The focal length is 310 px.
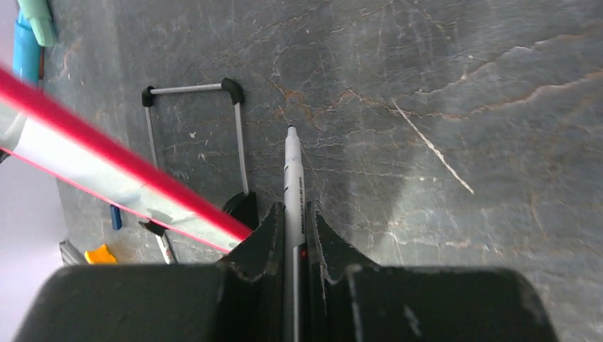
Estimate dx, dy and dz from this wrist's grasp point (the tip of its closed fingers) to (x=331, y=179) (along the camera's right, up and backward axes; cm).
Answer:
(2.4, 1.2, -7.4)

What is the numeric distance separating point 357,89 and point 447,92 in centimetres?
5.4

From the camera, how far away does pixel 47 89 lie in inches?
21.33

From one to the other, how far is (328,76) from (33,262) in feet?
2.909

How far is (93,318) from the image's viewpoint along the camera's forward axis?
3.1 centimetres

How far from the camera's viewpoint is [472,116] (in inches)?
6.32

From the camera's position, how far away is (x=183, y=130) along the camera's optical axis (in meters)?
0.320

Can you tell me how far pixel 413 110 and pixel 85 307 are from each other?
17.8 centimetres

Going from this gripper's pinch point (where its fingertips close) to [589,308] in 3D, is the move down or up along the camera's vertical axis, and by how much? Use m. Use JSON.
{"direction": "down", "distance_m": 0.050}

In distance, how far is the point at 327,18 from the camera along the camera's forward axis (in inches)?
7.71

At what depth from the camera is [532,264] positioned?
16.0 cm

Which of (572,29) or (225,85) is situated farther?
(225,85)

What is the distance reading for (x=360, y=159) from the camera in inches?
8.11

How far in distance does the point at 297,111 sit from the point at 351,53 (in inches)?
2.26

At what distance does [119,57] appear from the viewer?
1.194 ft

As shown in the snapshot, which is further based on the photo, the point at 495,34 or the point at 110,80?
the point at 110,80

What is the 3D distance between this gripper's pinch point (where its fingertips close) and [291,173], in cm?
1.7

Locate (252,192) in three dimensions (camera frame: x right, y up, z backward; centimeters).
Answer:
(-4.2, -1.8, -27.4)

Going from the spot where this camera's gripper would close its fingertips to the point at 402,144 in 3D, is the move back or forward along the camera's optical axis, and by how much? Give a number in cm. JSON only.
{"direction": "forward", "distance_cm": 3.7}

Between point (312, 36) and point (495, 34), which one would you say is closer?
point (495, 34)

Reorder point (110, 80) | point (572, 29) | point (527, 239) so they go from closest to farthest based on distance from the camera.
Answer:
1. point (572, 29)
2. point (527, 239)
3. point (110, 80)

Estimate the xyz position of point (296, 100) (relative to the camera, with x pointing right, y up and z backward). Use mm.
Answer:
(-2, 52, -225)

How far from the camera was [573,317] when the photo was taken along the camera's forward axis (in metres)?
0.155

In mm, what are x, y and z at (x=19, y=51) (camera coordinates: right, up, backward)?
(-454, 195, -493)

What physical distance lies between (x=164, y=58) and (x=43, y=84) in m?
0.408

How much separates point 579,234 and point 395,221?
0.296 feet

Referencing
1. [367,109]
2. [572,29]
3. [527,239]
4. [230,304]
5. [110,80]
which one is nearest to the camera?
[230,304]
